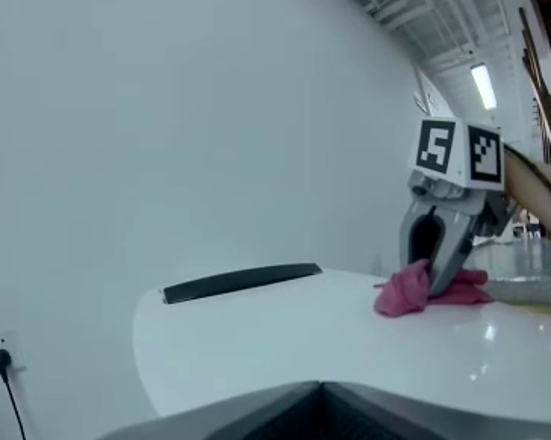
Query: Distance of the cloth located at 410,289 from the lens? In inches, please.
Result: 7.6
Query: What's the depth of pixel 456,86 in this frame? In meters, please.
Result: 2.501
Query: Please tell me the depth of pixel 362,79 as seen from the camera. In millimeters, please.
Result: 1262
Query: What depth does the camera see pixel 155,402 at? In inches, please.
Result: 4.2
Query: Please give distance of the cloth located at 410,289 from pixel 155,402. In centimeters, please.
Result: 23.3
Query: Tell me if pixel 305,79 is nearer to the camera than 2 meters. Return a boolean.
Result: true
